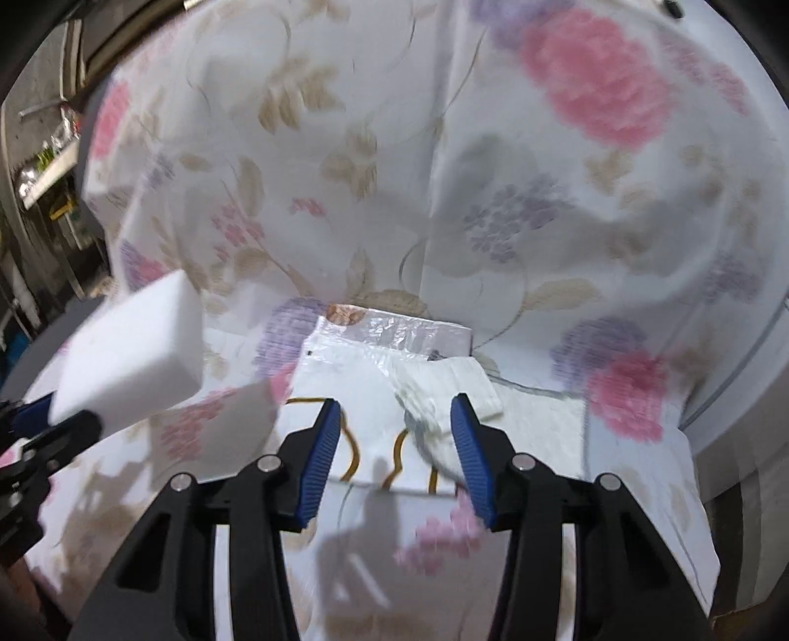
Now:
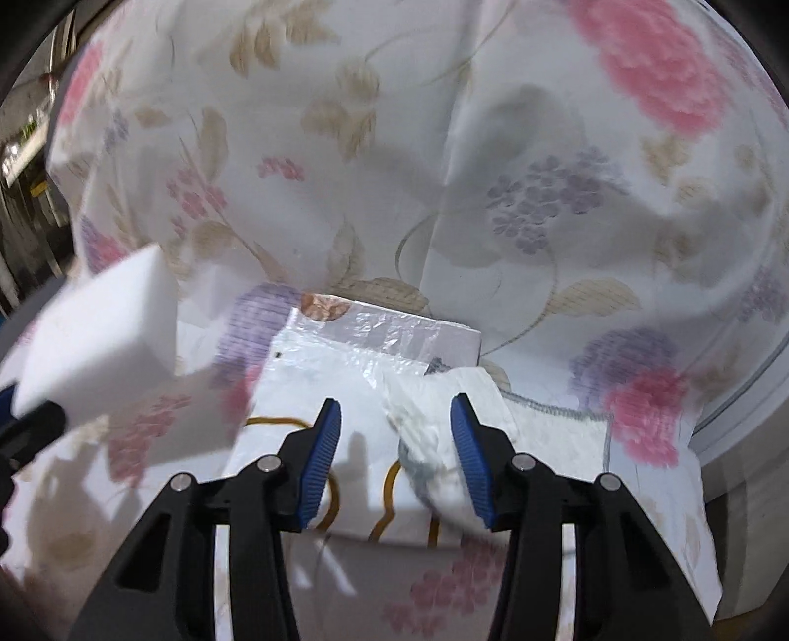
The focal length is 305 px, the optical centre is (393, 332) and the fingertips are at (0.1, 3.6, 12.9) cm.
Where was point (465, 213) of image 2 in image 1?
[448, 236]
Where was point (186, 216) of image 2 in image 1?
[229, 244]
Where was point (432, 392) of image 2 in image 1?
[429, 373]
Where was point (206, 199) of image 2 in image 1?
[247, 231]
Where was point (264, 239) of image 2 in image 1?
[295, 262]
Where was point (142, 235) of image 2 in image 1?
[187, 259]
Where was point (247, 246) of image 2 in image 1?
[281, 267]
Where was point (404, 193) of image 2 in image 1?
[401, 223]
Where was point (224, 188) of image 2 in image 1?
[261, 222]
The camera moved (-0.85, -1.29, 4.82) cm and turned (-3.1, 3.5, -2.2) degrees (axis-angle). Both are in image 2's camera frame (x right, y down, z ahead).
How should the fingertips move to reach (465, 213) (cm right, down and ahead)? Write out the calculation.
In image 1: (448, 236)
Lens distortion: small
Without the rotation = (448, 236) rotated by (3.1, -3.5, 2.2) degrees = (434, 220)
Parallax in x = 434 - 465 = -31 px
Pixels from centre = 434 - 393 = 41 px
Depth = (focal length × move right - pixels from centre × move ahead) / parallax = (305 × (-0.85) - 41 × 4.82) / (-31) = (-259.25 - 197.62) / (-31) = -456.87 / (-31) = 14.7 cm
Right of the camera ≈ 3.7 cm
Down from the camera ≈ -6.2 cm
From the fingertips = (right, down, depth) - fingertips = (3.7, -6.2, 14.7) - (0.1, 3.6, 12.9) = (3.6, -9.8, 1.8) cm
Would closing now pinch that exact spot? no
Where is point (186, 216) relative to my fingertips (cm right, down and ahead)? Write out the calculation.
In image 1: (229, 244)
Lens distortion: too large to triangulate
Depth ≈ 15.9 cm
Right of the camera ≈ -13.9 cm
Down from the camera ≈ -7.8 cm
From the fingertips = (right, down, depth) - fingertips = (-13.9, -7.8, 15.9) - (0.1, 3.6, 12.9) = (-14.0, -11.4, 3.0) cm
Would closing now pinch that exact spot? no
